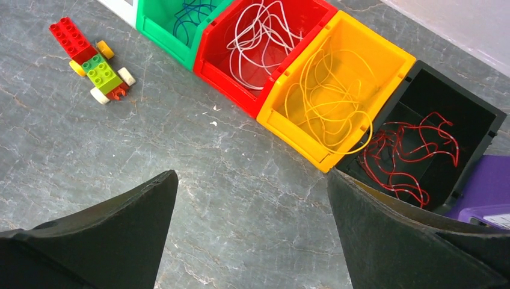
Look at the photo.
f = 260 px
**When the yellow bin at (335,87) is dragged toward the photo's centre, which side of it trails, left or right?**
right

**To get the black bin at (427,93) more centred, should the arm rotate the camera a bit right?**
yes

